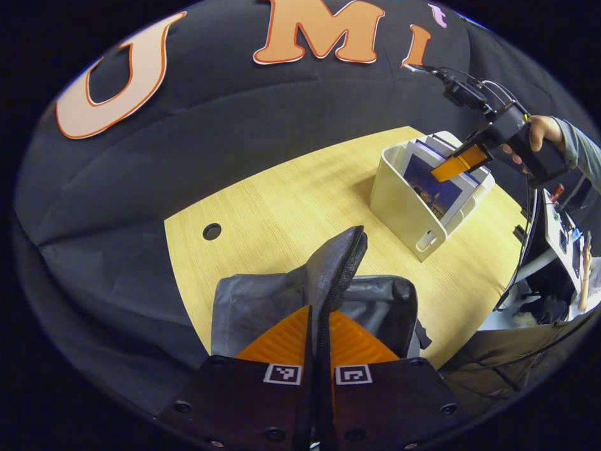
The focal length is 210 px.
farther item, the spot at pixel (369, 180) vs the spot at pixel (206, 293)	The spot at pixel (369, 180)
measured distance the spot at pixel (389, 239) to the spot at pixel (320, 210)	0.200 m
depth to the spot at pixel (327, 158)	0.669 m
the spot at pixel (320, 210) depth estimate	0.539 m
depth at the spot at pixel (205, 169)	0.498 m
